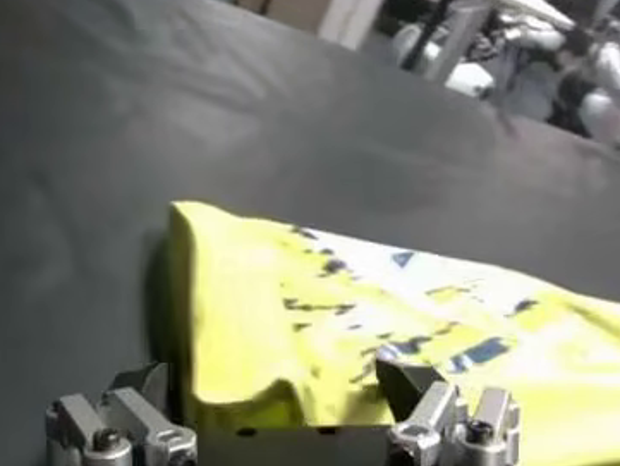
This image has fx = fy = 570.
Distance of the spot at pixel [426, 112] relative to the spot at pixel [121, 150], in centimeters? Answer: 35.2 centimeters
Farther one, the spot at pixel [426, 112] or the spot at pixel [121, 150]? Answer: the spot at pixel [426, 112]
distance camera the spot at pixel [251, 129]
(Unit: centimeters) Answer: 40.2 centimeters
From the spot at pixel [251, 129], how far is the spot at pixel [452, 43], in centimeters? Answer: 137.9 centimeters
